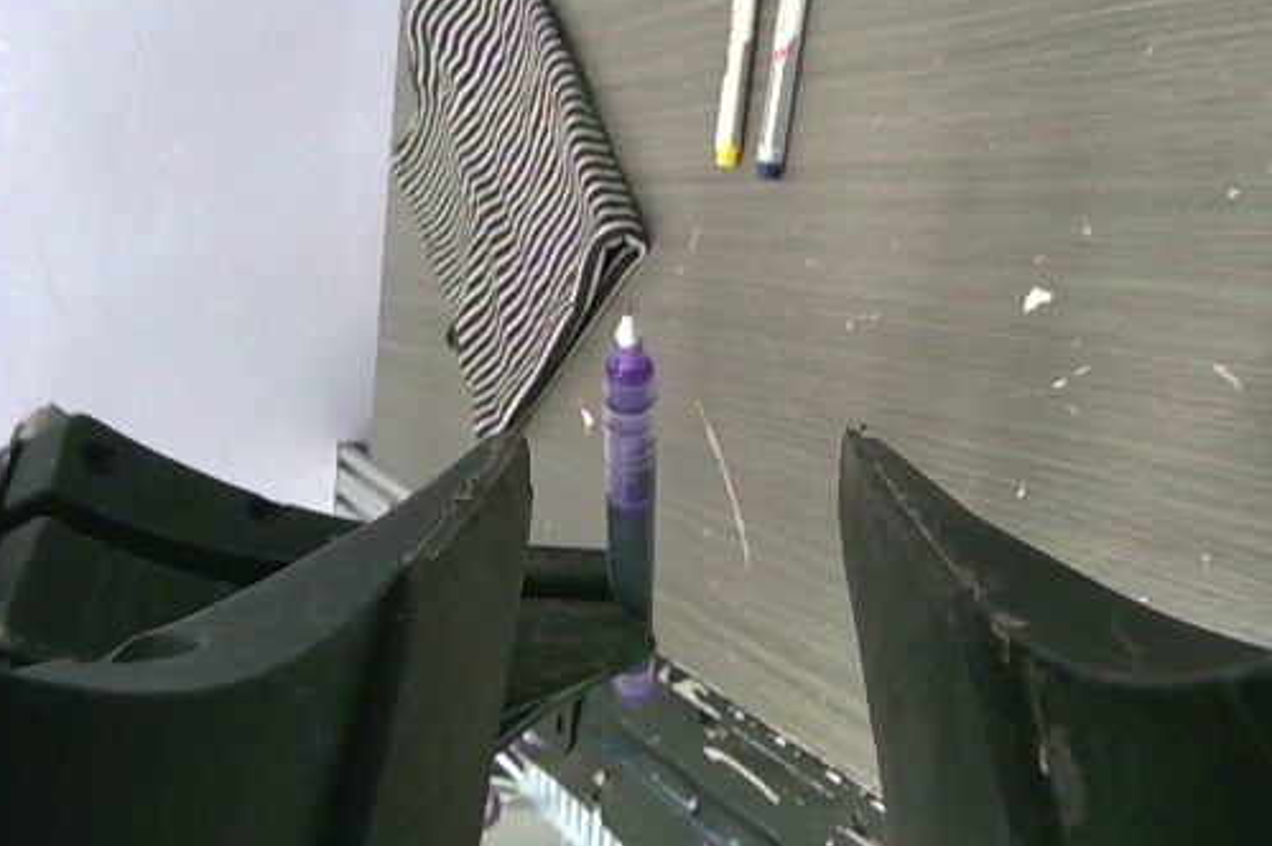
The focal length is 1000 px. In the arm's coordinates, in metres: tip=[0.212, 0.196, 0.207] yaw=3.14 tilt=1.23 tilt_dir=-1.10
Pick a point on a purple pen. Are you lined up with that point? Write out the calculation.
Purple pen: at (633, 380)
Spot straight below the gripper: (1259, 447)
Error right in the image ≈ -0.019 m
Error up in the image ≈ 0.011 m
Image right, in the arm's axes = (cos(yaw), sin(yaw)) = (cos(3.14), sin(3.14)) = (-1.000, 0.002)
Image up, in the arm's axes = (-sin(yaw), cos(yaw)) = (-0.002, -1.000)
Move = error right · image right + error up · image up = -0.019 · (-1.000, 0.002) + 0.011 · (-0.002, -1.000) = (0.019, -0.011) m
Target = tip + move = (0.212, 0.196) + (0.019, -0.011) = (0.231, 0.185) m
Length of the move = √(0.019² + (-0.011)²) = 0.022 m
Lined up (within 0.02 m)? 0.022 ≥ 0.02, so no
